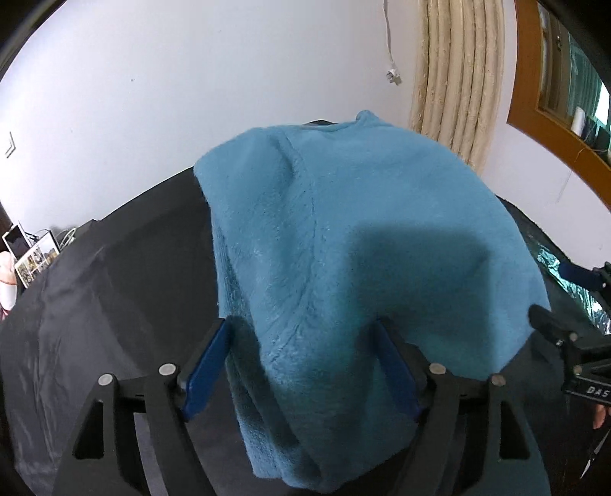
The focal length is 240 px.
the folded teal knit sweater at column 343, row 244 distance from viewpoint - 14 centimeters
point column 199, row 328 depth estimate - 16 centimeters
point column 436, row 128 z-depth - 74 centimeters
more distant: point column 110, row 203 or point column 345, row 415 - Point column 110, row 203
point column 211, row 289 depth from viewpoint - 18 centimeters
depth to point column 412, row 314 - 12 centimeters
range point column 412, row 314 to the folded teal knit sweater at column 343, row 244 - 6 centimeters
point column 244, row 405 observed depth - 10 centimeters
